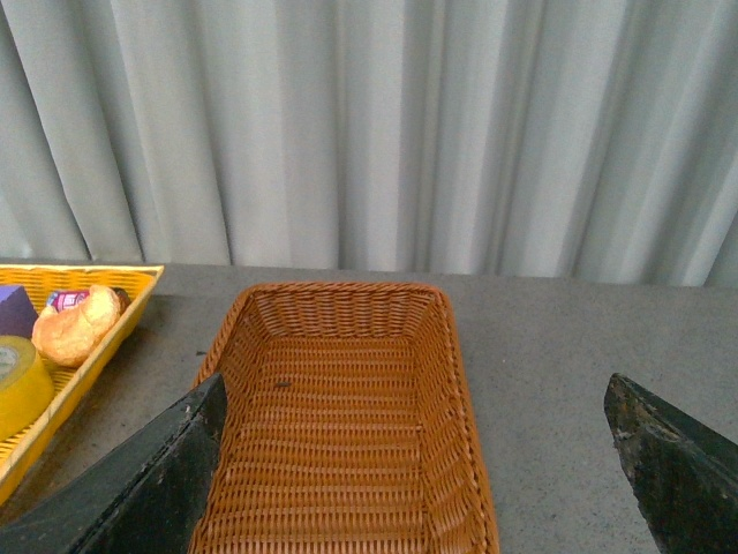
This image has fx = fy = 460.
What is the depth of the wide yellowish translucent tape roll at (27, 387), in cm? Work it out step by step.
Real size ≈ 8.8 cm
Opposite edges: (27, 339), (27, 425)
Apparent size = 425 - 339 = 86 px
Distance = focal length · real size / apparent size = 460 · 8.8 / 86 = 47.1 cm
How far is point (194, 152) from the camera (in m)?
0.630
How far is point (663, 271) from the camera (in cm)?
72.2
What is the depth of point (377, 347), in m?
0.542
